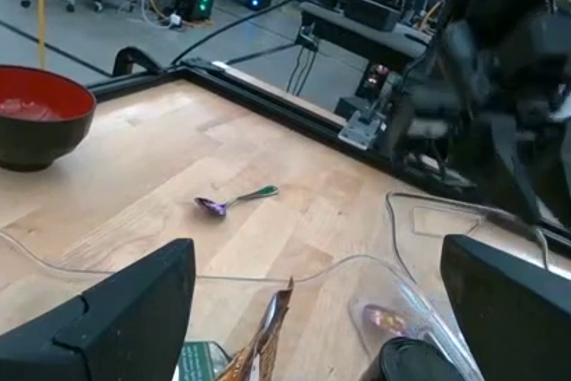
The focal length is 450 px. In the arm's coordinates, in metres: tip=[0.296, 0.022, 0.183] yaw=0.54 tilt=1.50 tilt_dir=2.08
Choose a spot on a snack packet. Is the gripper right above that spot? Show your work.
Snack packet: pixel (248, 362)
Spot straight below the gripper: below the image
Offset right in the image ≈ 0.007 m
Offset up in the image ≈ 0.034 m
Image right, in the arm's axes = (cos(yaw), sin(yaw)) = (cos(0.54), sin(0.54)) = (0.858, 0.514)
Image up, in the arm's axes = (-sin(yaw), cos(yaw)) = (-0.514, 0.858)
Move = offset right * image right + offset up * image up = 0.007 * (0.858, 0.514) + 0.034 * (-0.514, 0.858) = (-0.011, 0.033) m
Goal = tip + move = (0.296, 0.022) + (-0.011, 0.033) = (0.285, 0.055) m
Distance to move = sqrt((-0.011)^2 + 0.033^2) = 0.035 m
Lined up (within 0.02 m)? 0.035 >= 0.02, so no
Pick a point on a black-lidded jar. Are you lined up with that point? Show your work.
Black-lidded jar: pixel (420, 376)
Spot straight below the gripper: below the image
Offset right in the image ≈ 0.088 m
Offset up in the image ≈ 0.053 m
Image right, in the arm's axes = (cos(yaw), sin(yaw)) = (cos(0.54), sin(0.54)) = (0.858, 0.514)
Image up, in the arm's axes = (-sin(yaw), cos(yaw)) = (-0.514, 0.858)
Move = offset right * image right + offset up * image up = 0.088 * (0.858, 0.514) + 0.053 * (-0.514, 0.858) = (0.048, 0.091) m
Goal = tip + move = (0.296, 0.022) + (0.048, 0.091) = (0.344, 0.113) m
Distance to move = sqrt(0.048^2 + 0.091^2) = 0.103 m
Lined up (within 0.02 m)? 0.103 >= 0.02, so no
